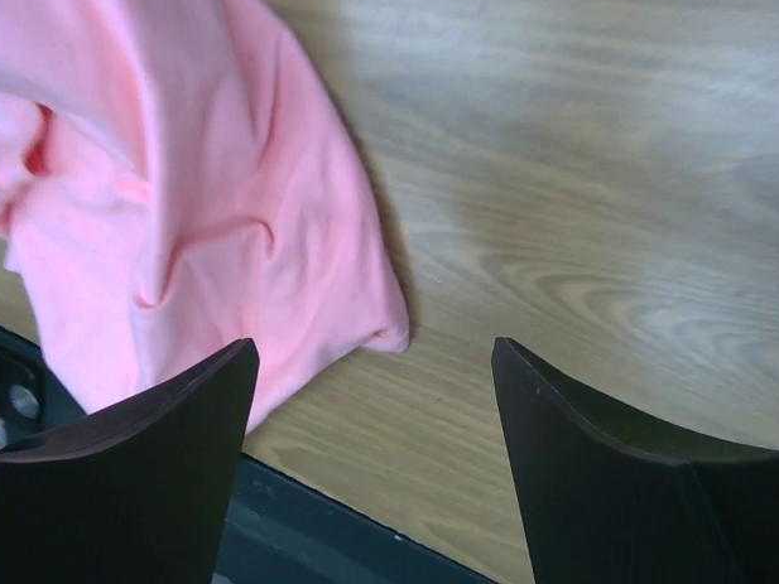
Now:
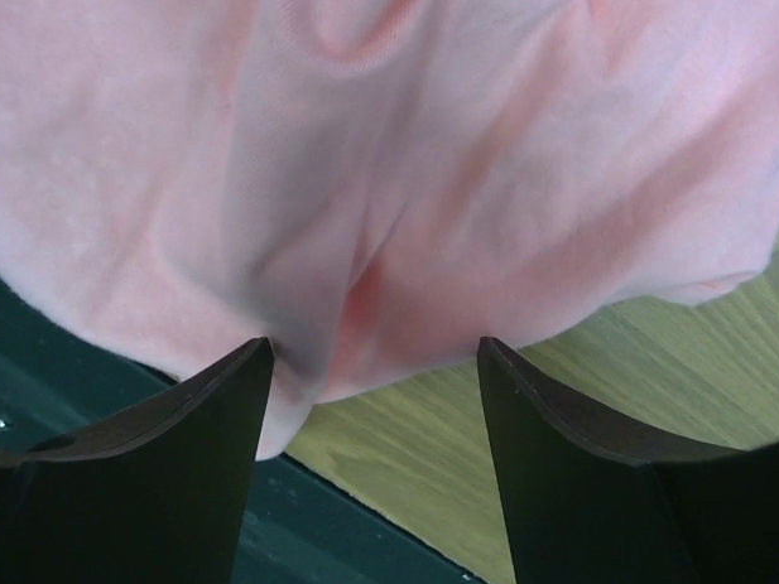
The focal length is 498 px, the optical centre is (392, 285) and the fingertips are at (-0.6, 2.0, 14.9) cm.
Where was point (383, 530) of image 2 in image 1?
[329, 506]
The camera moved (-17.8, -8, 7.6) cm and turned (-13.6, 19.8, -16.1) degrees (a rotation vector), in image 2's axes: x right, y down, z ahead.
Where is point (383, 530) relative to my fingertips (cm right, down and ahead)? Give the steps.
In image 1: (329, 506)
Lens distortion: small
With the camera's turn undone = (329, 506) rotated by (13.6, -19.8, 16.1) degrees = (103, 343)
Disparity in x = 103 - 383 = -280 px
Pixels from centre = 103 - 392 = -289 px
Depth = (focal length * move right - pixels from centre * move ahead) / disparity = (498 * (-17.8) - (-289) * 7.6) / (-280) = (-8864.4 - (-2196.4)) / (-280) = -6668 / (-280) = 23.8 cm
Right of the camera = (x - centre x) * depth / focal length = (383 - 392) * 23.8 / 498 = -0.4 cm
Down from the camera = (y - centre y) * depth / focal length = (530 - 285) * 23.8 / 498 = 11.7 cm
Offset = (right, down, depth) - fingertips = (-0.4, 11.7, 23.8) - (-0.6, 2.0, 14.9) = (0.2, 9.7, 8.9) cm
Between the fingers? no
